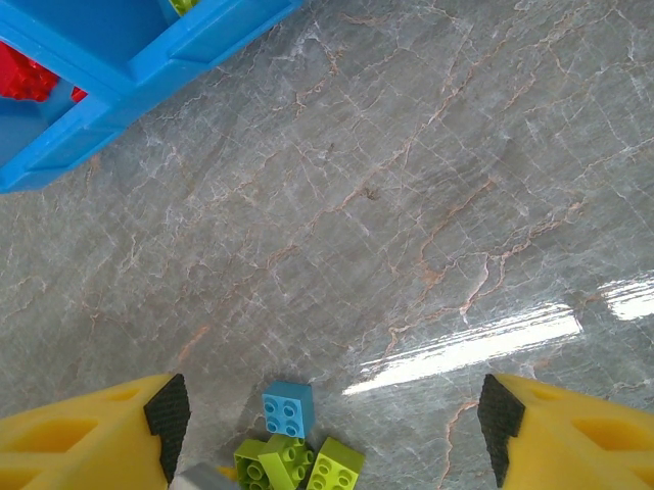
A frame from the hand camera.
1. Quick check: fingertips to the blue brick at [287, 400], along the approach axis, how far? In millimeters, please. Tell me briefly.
The blue brick at [287, 400]: 139 mm.
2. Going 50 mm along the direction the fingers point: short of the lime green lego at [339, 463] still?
Yes.
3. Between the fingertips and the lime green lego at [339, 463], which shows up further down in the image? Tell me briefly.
The lime green lego at [339, 463] is further down in the image.
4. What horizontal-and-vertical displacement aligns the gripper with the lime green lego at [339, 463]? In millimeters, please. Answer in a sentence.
Shift 6 mm to the right and 194 mm down.
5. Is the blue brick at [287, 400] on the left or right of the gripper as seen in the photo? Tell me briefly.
Left, judging by the image.
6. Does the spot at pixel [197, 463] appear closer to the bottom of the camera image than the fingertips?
Yes.
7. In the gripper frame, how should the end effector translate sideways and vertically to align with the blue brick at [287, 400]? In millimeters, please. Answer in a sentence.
To center the blue brick at [287, 400] on the tool axis, the gripper moves 32 mm to the left and 156 mm down.
